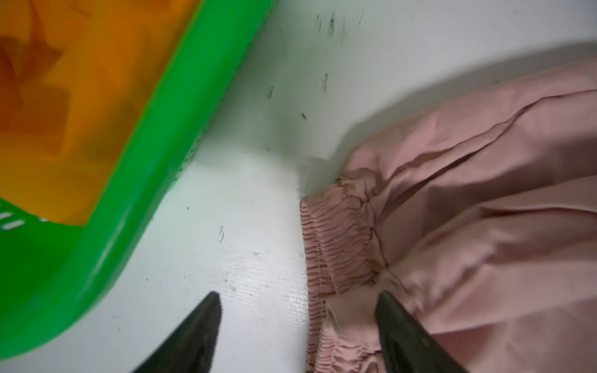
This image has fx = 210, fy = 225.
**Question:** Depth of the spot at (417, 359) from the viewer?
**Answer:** The depth is 6.5 centimetres.

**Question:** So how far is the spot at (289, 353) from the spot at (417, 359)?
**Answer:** Best guess: 14.5 centimetres.

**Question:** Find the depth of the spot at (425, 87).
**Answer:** 15.0 centimetres or so.

